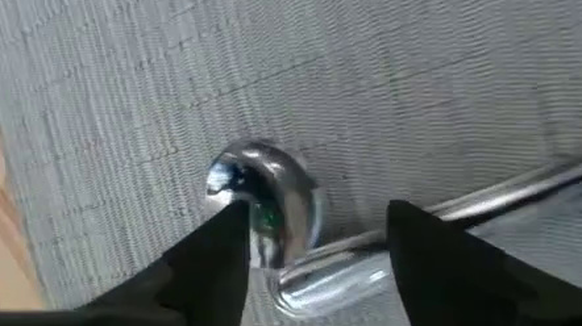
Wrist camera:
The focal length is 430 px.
<question>What is the distance between the camera and the spot at (418, 83), in cm? Return JSON.</question>
<answer>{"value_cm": 11.1}</answer>
<question>is the spot at (103, 86) further away than 7.4 cm from cam
Return JSON.</question>
<answer>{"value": true}</answer>
<question>Depth estimate for the spot at (11, 203), please. (in cm) Return JSON.</question>
<answer>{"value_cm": 20.4}</answer>
<question>distance from camera to the spot at (360, 256), in cm? Return JSON.</question>
<answer>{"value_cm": 12.0}</answer>
<question>the depth at the spot at (458, 9), in cm? Return JSON.</question>
<answer>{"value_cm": 10.4}</answer>
